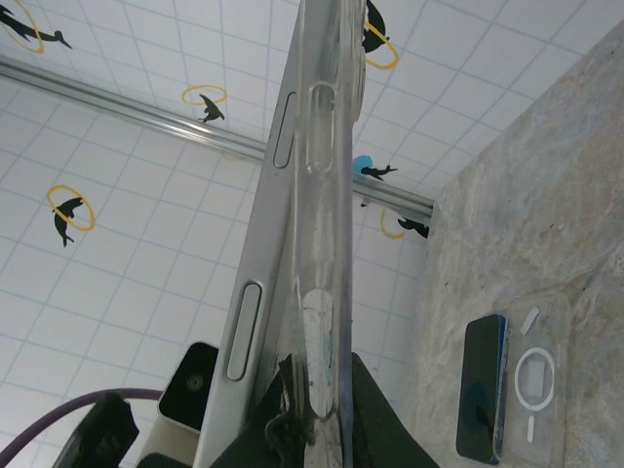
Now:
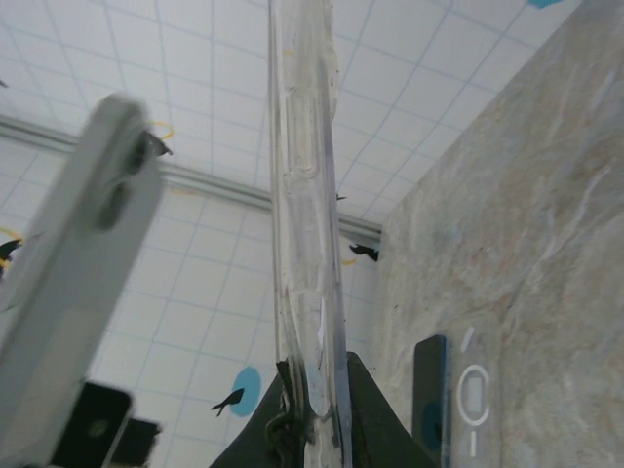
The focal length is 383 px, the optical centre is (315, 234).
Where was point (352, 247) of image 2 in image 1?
[400, 221]
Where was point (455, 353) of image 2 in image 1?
[514, 334]
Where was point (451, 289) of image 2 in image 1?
[513, 267]
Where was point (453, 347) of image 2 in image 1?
[512, 328]
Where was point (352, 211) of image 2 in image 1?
[403, 184]
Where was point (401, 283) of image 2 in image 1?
[453, 260]
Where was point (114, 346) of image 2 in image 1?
[165, 304]
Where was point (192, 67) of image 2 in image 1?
[250, 27]
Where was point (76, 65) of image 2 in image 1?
[136, 26]
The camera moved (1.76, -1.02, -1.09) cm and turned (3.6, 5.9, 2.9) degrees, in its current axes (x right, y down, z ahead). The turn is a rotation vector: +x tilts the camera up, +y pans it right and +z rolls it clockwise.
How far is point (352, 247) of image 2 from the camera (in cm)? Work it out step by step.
Match in image 1: (400, 221)
Lens distortion: small
Without the rotation = (400, 221) rotated by (-3.6, -5.9, -2.9) degrees = (359, 242)
Parallax in x = 359 - 352 = 7 px, too small to triangulate
Depth by eye ~ 85.0 cm
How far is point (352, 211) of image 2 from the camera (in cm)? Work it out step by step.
Match in image 1: (403, 184)
Lens distortion: small
Without the rotation = (403, 184) rotated by (-3.6, -5.9, -2.9) degrees = (360, 206)
Parallax in x = 360 - 352 = 8 px, too small to triangulate
Depth by eye ~ 82.4 cm
